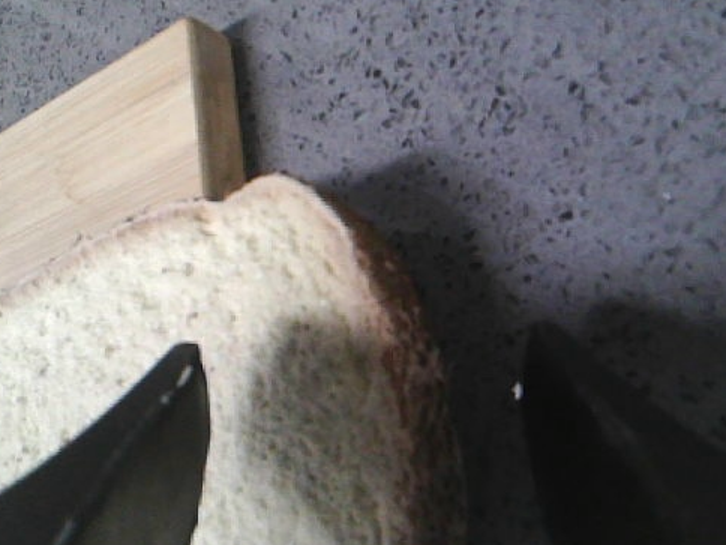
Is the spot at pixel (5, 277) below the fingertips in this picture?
No.
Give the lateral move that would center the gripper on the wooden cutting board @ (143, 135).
About 2.4 inches to the left, I think.
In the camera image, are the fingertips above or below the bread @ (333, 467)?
In the camera image, the fingertips are above the bread @ (333, 467).
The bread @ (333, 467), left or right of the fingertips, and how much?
It's 0.3 inches to the left.
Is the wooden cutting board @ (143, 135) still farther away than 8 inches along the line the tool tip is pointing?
no
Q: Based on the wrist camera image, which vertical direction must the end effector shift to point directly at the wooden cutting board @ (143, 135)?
Shift up, then it points at the wooden cutting board @ (143, 135).
